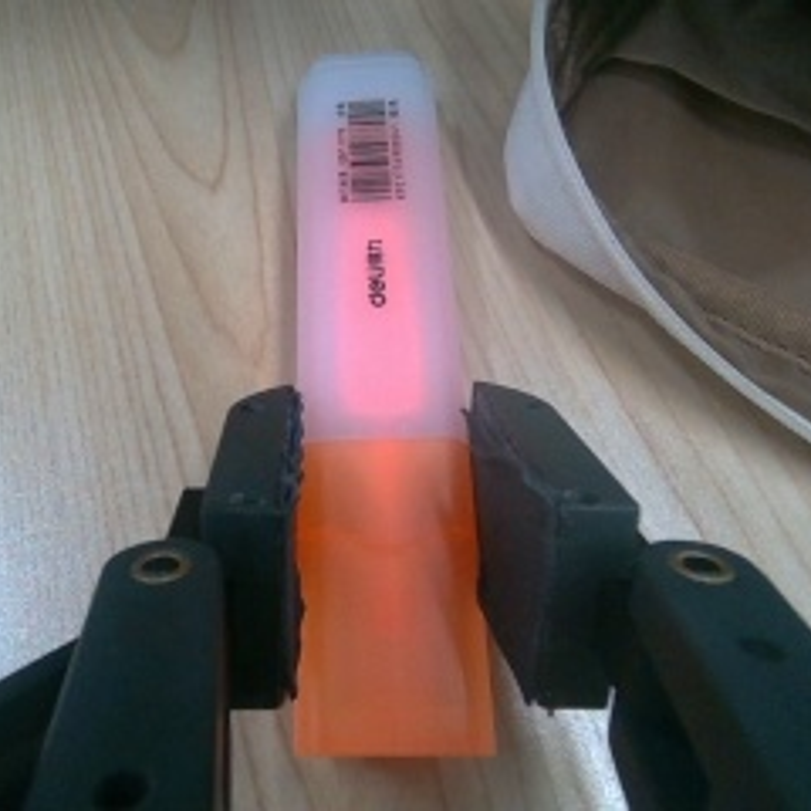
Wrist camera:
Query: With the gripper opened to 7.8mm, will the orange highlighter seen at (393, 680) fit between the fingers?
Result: no
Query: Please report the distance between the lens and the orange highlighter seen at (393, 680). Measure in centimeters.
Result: about 7.5cm
